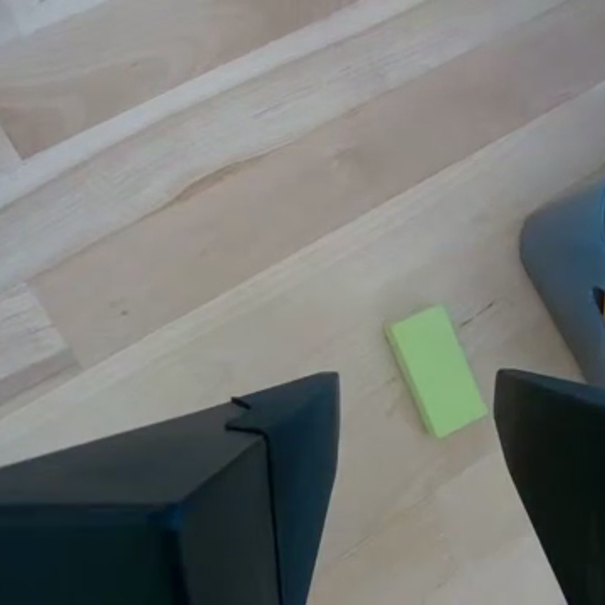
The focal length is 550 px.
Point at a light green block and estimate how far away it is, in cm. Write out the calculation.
Position in the image: (434, 370)
Edges: (412, 315), (460, 428)
Apparent size = √((460 − 412)² + (428 − 315)²) = 123 px
Physical size ≈ 6.1 cm
Distance from the camera = focal length × physical size ÷ apparent size = 550 × 6.1 ÷ 123 = 27.3 cm
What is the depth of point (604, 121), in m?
0.305
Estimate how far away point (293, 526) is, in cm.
7.6
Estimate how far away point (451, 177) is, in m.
0.284
